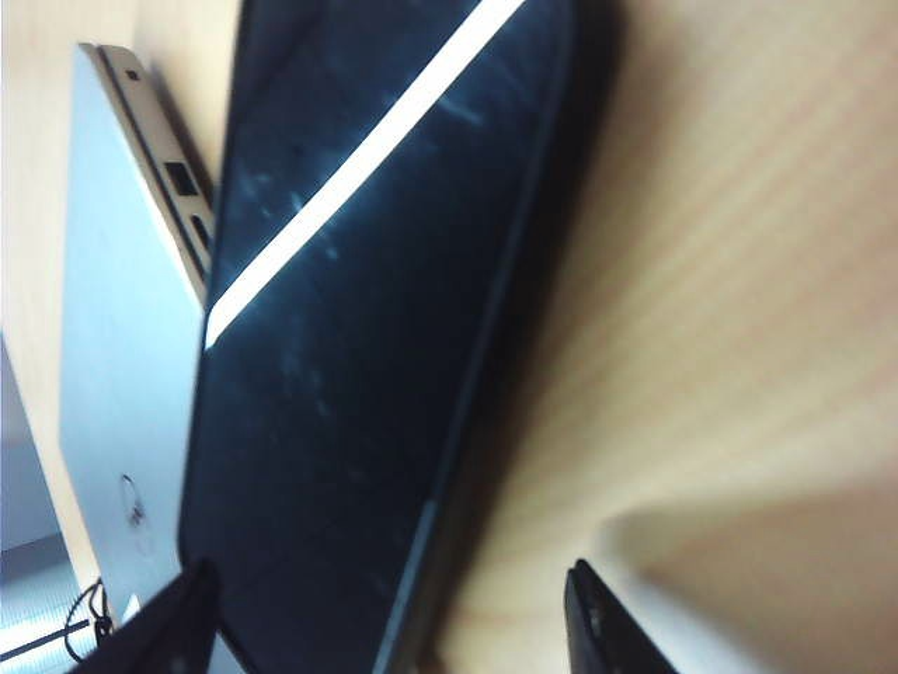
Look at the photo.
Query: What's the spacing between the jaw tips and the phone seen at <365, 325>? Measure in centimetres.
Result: About 4.4 centimetres.
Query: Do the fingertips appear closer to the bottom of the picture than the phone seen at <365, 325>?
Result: Yes.
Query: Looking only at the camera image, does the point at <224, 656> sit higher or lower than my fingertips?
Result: Lower.
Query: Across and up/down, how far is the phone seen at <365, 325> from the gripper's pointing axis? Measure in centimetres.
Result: 0.8 centimetres left and 2.4 centimetres up.
